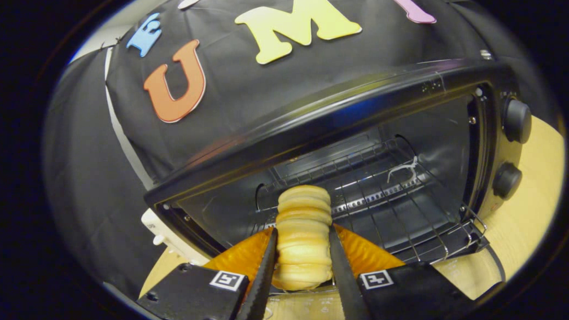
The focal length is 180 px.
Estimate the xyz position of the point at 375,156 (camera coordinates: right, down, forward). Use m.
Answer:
(0.142, -0.008, 0.258)

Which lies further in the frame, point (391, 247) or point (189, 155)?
point (189, 155)

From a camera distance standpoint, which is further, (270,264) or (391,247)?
(391,247)

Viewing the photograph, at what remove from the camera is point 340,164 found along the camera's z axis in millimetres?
283

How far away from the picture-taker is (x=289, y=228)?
0.426 feet

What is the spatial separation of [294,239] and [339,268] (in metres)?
0.047

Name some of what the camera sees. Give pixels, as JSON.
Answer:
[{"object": "toaster oven", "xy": [333, 141]}, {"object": "wire rack", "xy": [377, 190]}, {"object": "light wooden table", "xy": [530, 201]}]

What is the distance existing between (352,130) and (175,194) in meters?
0.105

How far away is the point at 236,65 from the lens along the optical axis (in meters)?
0.456

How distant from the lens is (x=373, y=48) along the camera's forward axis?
36.2cm

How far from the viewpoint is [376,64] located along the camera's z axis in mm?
376

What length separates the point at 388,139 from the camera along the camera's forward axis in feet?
0.820

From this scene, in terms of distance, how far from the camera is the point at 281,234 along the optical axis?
129 mm

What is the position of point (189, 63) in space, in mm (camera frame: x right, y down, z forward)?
(-349, -389, 475)

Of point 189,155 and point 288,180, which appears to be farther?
point 189,155

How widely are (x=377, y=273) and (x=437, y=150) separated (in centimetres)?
14.4

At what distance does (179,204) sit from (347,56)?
20.36 inches

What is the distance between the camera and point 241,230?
0.182 m
